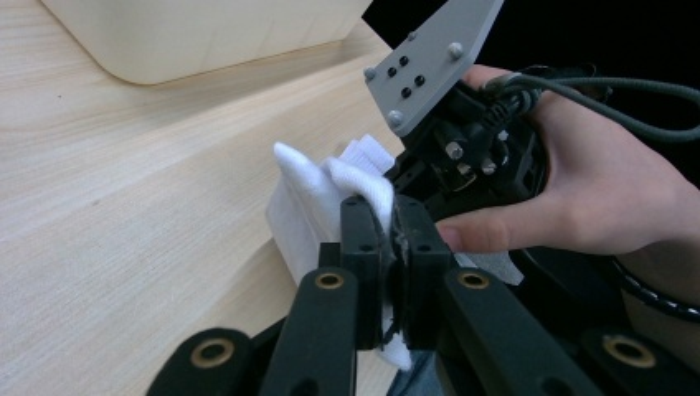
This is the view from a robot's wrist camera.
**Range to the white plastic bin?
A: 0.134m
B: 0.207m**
B

